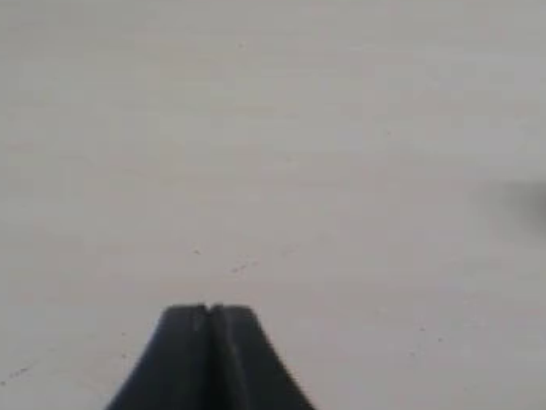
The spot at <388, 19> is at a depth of 0.61 metres.
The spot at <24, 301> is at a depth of 0.36 metres.
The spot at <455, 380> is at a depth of 0.34 metres.
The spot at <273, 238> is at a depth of 0.41 metres.
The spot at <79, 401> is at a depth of 0.32 metres.
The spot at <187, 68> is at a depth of 0.54 metres.
